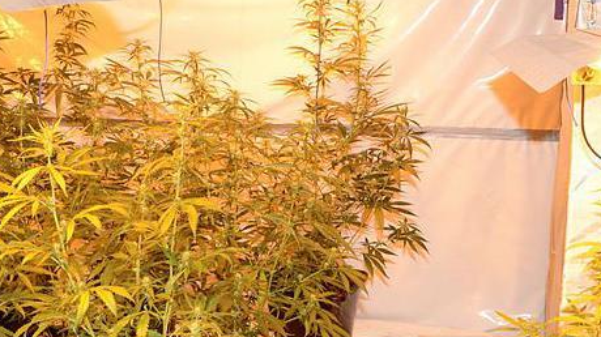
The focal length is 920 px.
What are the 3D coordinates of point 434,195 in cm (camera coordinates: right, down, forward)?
(57, 11, 397)

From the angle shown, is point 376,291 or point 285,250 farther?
point 376,291

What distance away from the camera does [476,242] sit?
400 centimetres

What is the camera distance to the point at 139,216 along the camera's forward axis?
2.07 metres

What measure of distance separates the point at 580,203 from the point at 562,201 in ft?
0.97

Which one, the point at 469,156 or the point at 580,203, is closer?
the point at 580,203

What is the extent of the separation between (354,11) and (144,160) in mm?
1231

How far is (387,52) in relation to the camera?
3.89 metres

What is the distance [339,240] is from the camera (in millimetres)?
2524

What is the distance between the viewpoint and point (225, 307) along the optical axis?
2.20m

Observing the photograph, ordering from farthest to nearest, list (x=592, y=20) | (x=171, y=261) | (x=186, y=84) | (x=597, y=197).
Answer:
(x=186, y=84), (x=597, y=197), (x=592, y=20), (x=171, y=261)

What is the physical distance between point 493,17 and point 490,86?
284mm

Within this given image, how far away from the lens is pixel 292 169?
97.9 inches

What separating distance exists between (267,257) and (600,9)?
1.36m

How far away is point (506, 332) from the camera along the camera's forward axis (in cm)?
403

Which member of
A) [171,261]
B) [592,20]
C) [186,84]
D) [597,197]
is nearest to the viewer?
[171,261]

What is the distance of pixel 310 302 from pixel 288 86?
1534 millimetres

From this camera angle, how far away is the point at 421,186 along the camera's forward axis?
3.97 meters

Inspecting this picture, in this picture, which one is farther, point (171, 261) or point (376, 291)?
point (376, 291)

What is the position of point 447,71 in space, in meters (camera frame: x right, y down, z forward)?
(0.61, -0.41, 3.88)

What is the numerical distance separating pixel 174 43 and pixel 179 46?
1.1 inches

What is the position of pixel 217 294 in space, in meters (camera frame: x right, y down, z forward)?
(-0.20, 0.30, 2.21)

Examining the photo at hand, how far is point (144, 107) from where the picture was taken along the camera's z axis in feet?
9.76
